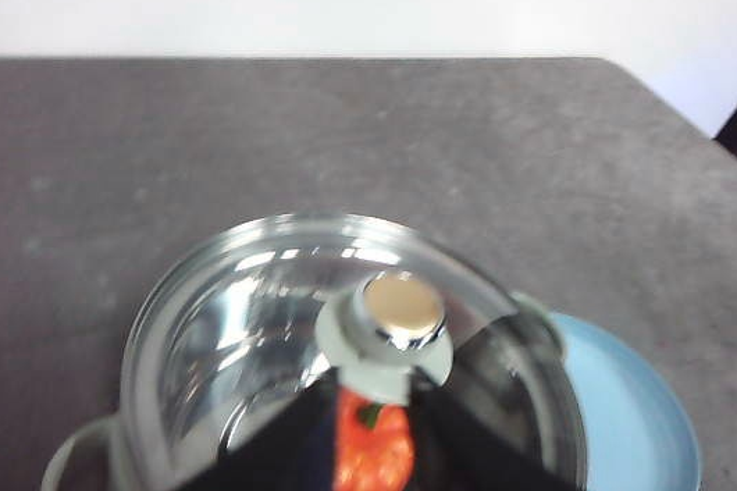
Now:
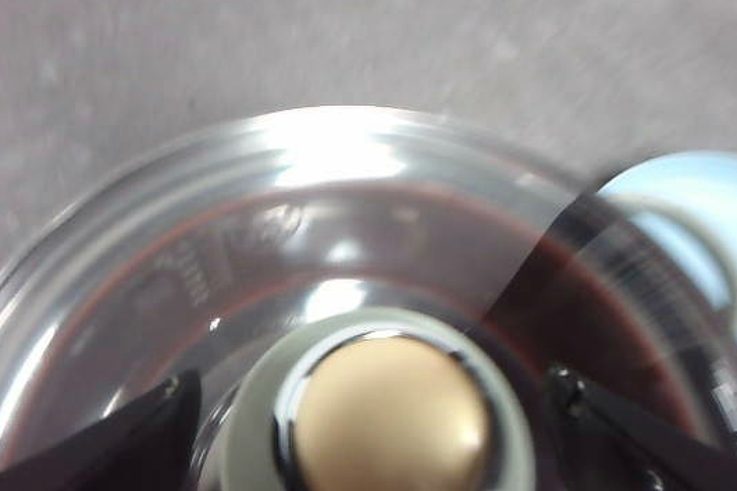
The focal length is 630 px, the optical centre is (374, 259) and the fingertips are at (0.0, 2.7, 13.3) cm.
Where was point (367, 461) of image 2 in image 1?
[397, 308]
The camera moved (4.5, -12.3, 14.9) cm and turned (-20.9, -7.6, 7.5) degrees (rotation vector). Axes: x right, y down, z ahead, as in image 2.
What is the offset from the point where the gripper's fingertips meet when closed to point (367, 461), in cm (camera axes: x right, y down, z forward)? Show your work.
Same point in image 1: (397, 308)
Lens distortion: small
Without the rotation = (397, 308) rotated by (20.9, 7.6, -7.5) degrees = (476, 63)
Disparity in y = 63 − 461 = -398 px
Pixels from centre = 63 − 259 = -196 px
Depth = (focal length × move down − pixels from centre × move ahead) ÷ disparity = (630 × (-12.3) − (-196) × 14.9) ÷ (-398) = (-7749 − (-2920.4)) ÷ (-398) = -4828.6 ÷ (-398) = 12.1 cm
Right of the camera = (x − centre x) × depth ÷ focal length = (367 − 374) × 12.1 ÷ 630 = -0.1 cm
Down from the camera = (y − centre y) × depth ÷ focal length = (461 − 259) × 12.1 ÷ 630 = 3.9 cm
Offset = (right, down, depth) − fingertips = (-0.1, 3.9, 12.1) − (0.0, 2.7, 13.3) = (-0.1, 1.2, -1.2) cm
If I closed now, would that point be between the fingertips? yes
